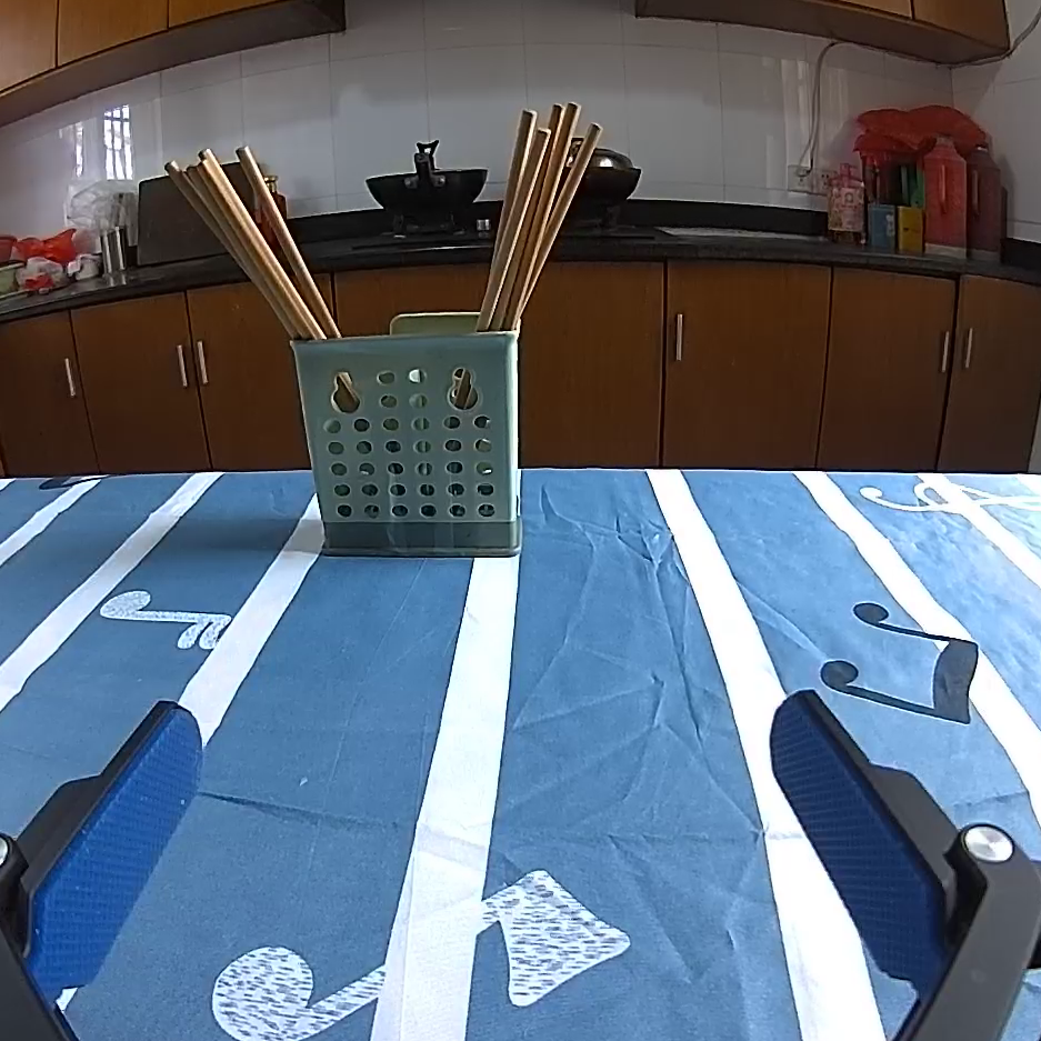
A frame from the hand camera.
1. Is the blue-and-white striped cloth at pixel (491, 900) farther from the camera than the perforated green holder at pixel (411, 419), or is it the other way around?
The perforated green holder is the more distant one.
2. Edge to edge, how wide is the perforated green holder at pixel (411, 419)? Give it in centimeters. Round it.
Around 12 cm across.
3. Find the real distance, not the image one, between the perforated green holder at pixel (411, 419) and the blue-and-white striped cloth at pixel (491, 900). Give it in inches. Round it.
Close to 10 in.
